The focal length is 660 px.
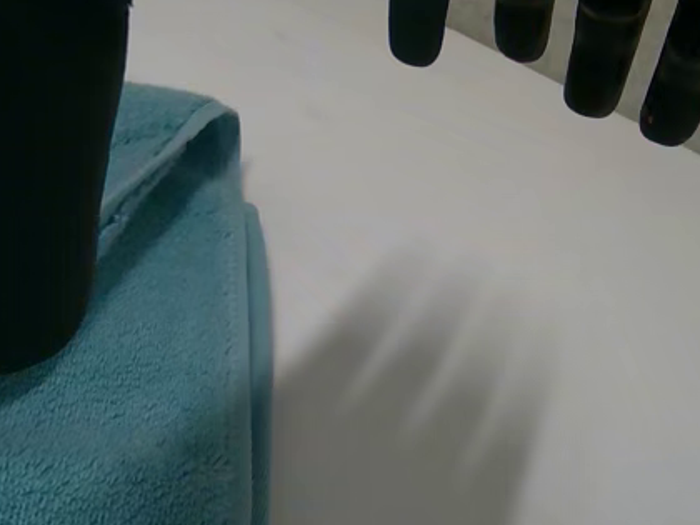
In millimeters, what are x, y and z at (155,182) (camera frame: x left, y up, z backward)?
(75, 31, -262)

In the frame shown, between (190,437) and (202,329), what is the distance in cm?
4.3

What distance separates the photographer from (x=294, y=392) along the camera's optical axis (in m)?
0.23

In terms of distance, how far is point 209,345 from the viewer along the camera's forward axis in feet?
0.71

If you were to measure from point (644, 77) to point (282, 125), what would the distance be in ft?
1.40

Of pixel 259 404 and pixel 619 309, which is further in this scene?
pixel 619 309

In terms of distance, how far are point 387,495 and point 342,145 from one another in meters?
0.23

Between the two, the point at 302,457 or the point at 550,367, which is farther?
the point at 550,367

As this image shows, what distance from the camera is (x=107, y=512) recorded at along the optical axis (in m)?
0.16

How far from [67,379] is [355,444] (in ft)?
0.30

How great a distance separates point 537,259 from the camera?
14.20 inches

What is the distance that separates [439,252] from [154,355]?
166 mm

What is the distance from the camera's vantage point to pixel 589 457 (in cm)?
24.9

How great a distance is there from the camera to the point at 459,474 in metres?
0.22

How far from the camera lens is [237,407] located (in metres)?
0.20

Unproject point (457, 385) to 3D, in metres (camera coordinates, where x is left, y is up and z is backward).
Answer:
(-0.043, -0.049, -0.258)

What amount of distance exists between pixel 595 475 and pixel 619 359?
8.2 centimetres

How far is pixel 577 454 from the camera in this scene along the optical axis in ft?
0.81

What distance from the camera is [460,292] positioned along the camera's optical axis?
31.0 centimetres

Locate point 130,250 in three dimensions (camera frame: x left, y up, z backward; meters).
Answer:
(0.077, 0.004, -0.238)

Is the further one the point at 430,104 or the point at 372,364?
the point at 430,104

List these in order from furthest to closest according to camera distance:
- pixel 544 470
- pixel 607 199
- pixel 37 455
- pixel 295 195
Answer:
1. pixel 607 199
2. pixel 295 195
3. pixel 544 470
4. pixel 37 455

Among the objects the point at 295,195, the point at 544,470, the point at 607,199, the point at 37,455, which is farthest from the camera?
the point at 607,199
